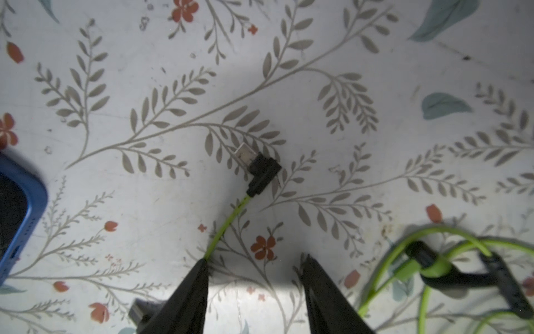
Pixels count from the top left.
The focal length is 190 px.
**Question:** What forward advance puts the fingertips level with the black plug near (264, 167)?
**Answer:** I'd say 1.6 centimetres.

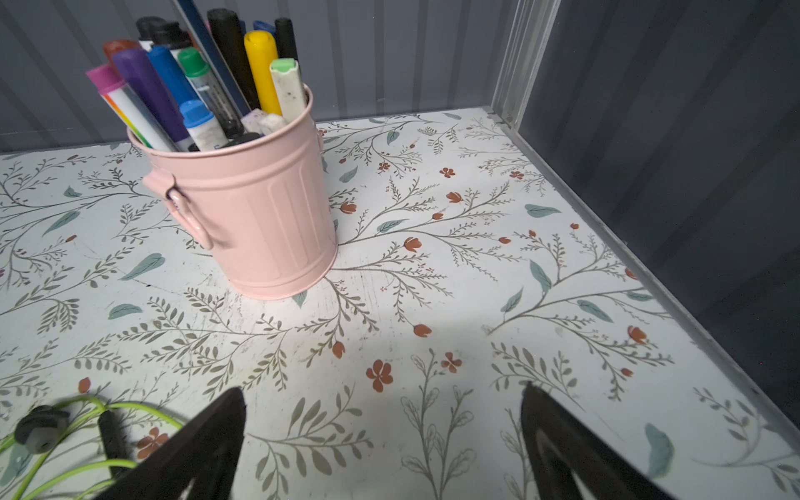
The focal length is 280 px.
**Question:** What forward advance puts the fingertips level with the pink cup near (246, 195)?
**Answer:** I'd say 6.9 centimetres.

